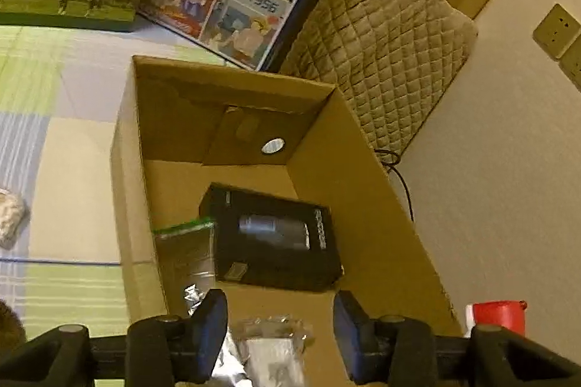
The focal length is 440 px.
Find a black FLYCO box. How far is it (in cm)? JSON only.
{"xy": [269, 240], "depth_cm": 39.2}
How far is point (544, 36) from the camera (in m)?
0.70
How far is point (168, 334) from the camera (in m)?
0.10
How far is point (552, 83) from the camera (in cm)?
68.9
